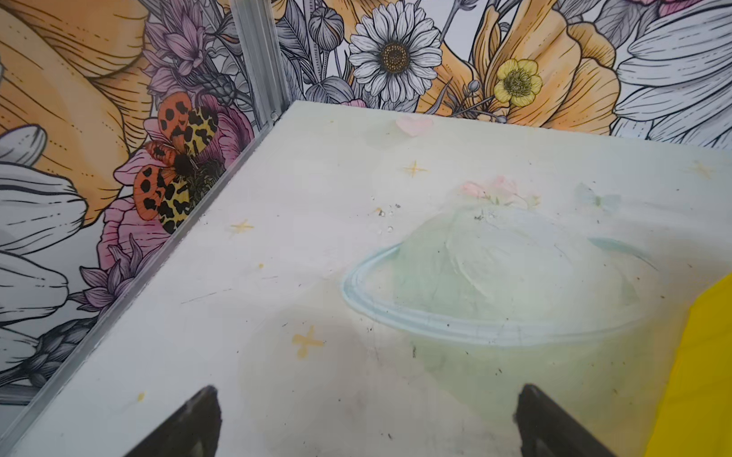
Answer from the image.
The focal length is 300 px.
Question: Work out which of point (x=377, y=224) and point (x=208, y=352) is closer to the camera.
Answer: point (x=208, y=352)

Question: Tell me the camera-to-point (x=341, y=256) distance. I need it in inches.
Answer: The depth is 10.6 inches.

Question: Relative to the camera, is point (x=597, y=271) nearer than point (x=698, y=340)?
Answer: nope

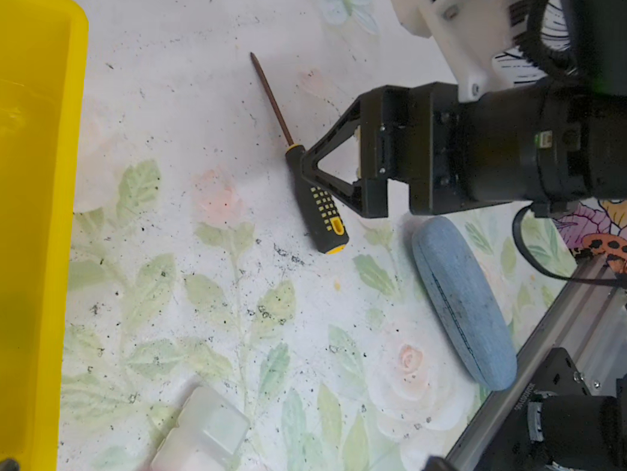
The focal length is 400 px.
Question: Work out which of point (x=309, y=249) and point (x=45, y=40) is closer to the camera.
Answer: point (x=45, y=40)

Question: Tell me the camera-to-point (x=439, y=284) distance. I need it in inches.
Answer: The depth is 15.3 inches.

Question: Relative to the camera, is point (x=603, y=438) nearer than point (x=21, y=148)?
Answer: nope

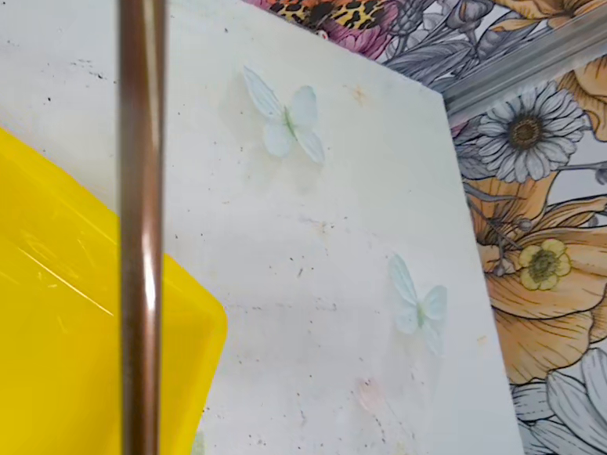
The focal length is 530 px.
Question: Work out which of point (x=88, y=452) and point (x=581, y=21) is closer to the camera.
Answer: point (x=88, y=452)

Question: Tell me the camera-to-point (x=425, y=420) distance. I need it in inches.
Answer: The depth is 21.1 inches.

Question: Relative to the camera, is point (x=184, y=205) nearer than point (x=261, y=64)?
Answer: yep

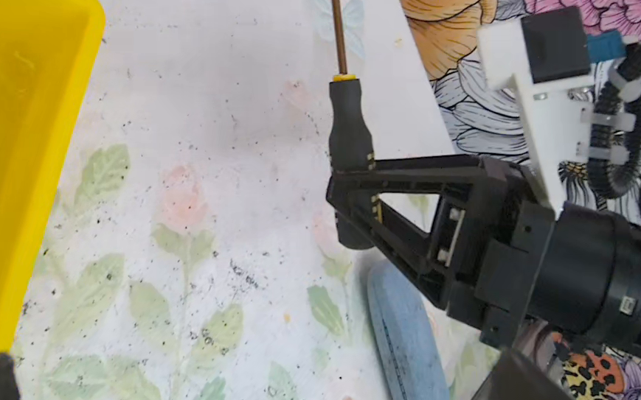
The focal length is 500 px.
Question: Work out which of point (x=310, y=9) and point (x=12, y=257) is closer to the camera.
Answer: point (x=12, y=257)

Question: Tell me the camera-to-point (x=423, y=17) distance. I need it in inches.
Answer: The depth is 28.4 inches.

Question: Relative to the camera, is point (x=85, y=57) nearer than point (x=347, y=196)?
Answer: yep

